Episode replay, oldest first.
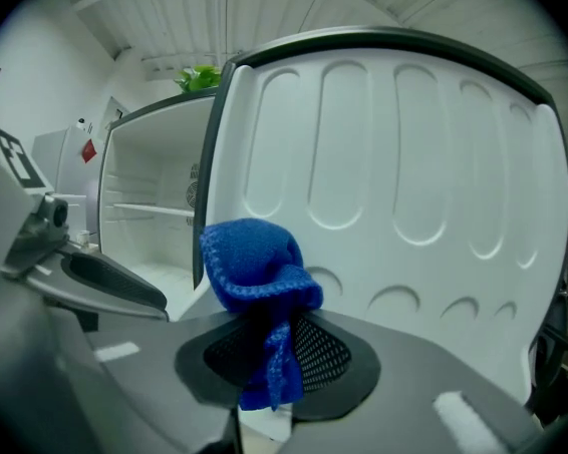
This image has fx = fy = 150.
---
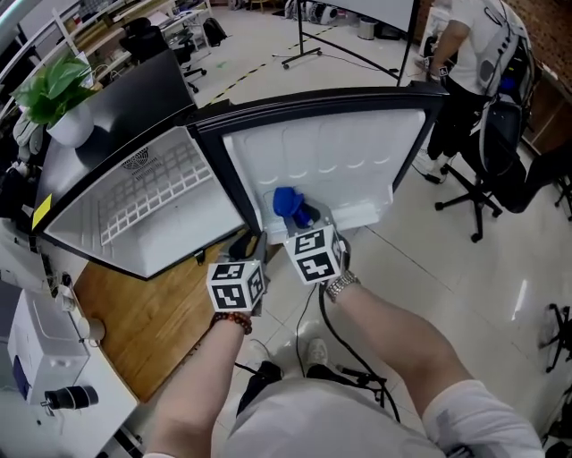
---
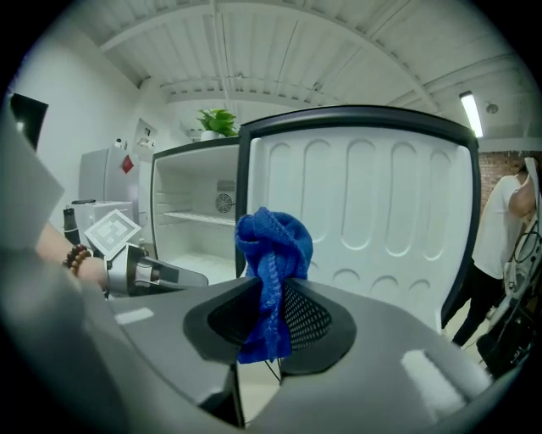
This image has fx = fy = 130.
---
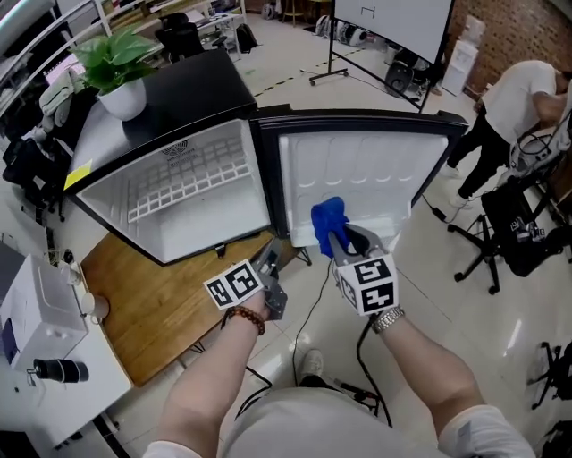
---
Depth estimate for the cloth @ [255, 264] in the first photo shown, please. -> 72 mm
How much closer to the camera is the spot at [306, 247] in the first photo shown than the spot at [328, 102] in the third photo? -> 1643 mm
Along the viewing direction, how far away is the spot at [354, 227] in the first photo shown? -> 101 mm
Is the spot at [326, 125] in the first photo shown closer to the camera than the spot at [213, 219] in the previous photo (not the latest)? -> Yes
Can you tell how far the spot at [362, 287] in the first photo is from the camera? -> 99 mm
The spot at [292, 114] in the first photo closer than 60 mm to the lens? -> No
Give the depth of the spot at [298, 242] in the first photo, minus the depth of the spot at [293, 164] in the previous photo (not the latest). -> -71 mm
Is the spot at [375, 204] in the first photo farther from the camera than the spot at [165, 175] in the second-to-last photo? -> No
